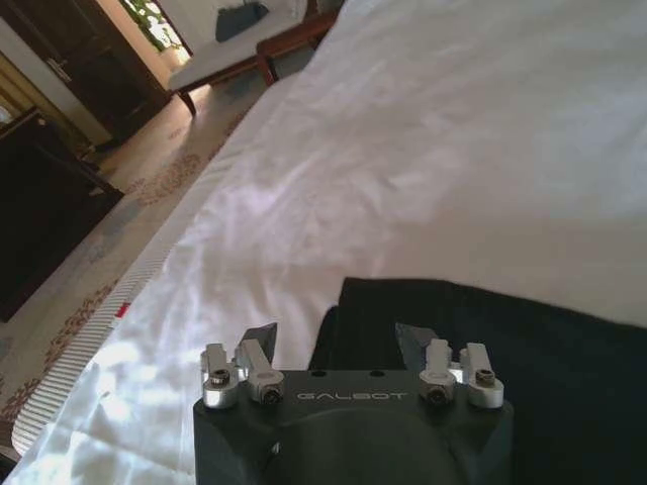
the point at 224,125 or the dark fabric at 525,364 in front	the dark fabric at 525,364
how much farther the point at 235,42 is than the point at 369,186	2.74 m
the point at 185,363 distance to camera	0.42 m
depth of the point at 65,182	3.02 m
d(the point at 224,125, the dark fabric at 525,364)	3.13 m
depth of the point at 18,46	3.81 m
camera-to-point at 123,31 distance	4.37 m
